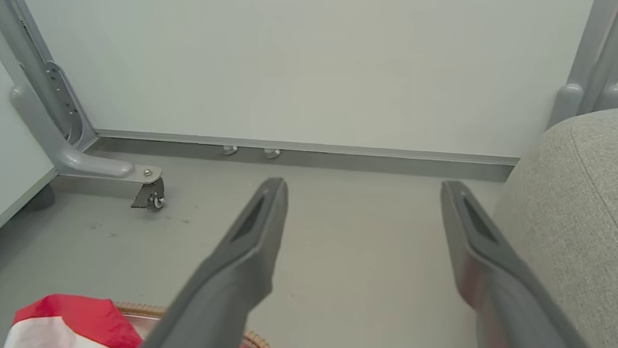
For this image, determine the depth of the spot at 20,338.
From the viewpoint of this photo, the spot at 20,338 is 410 millimetres away.
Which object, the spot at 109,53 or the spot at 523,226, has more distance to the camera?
From the camera's viewpoint, the farther of the spot at 109,53 and the spot at 523,226 is the spot at 109,53.
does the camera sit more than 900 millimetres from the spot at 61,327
Nope
